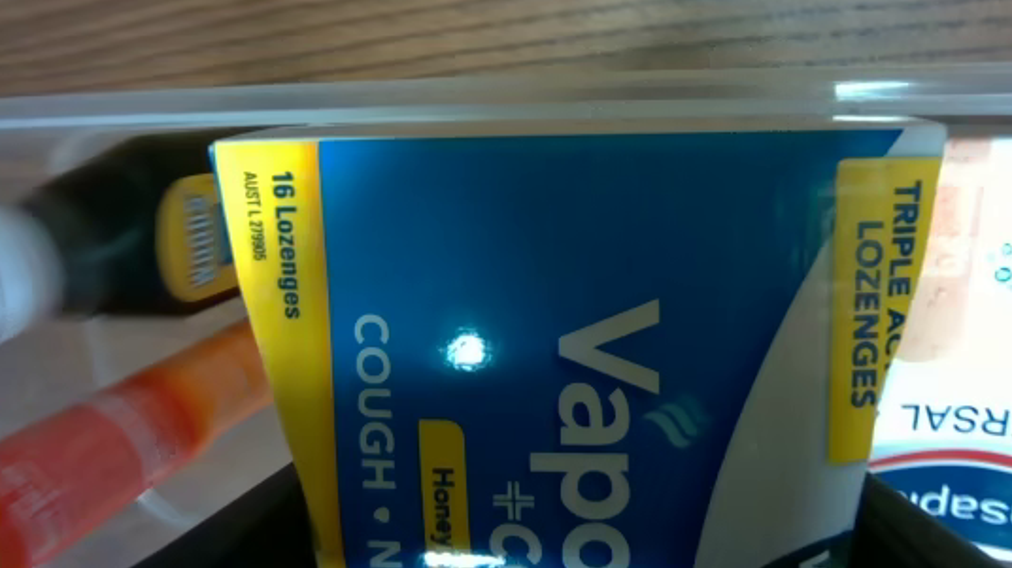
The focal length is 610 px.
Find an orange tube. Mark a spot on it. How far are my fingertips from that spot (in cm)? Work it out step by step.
Where the fingertips would meet: at (569, 476), depth ≈ 9.5 cm
Orange tube: at (67, 470), depth ≈ 13.7 cm
Forward = object depth − fingertip depth = 13.7 − 9.5 = 4.2 cm
Right of the fingertips ≈ -11.4 cm
Down from the fingertips ≈ 1.5 cm
Total distance = √(forward² + right² + down²) = √(4.2² + (-11.4)² + 1.5²) = 12.2 cm
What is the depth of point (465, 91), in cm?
20.1
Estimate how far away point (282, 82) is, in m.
0.215
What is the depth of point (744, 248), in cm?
6.1
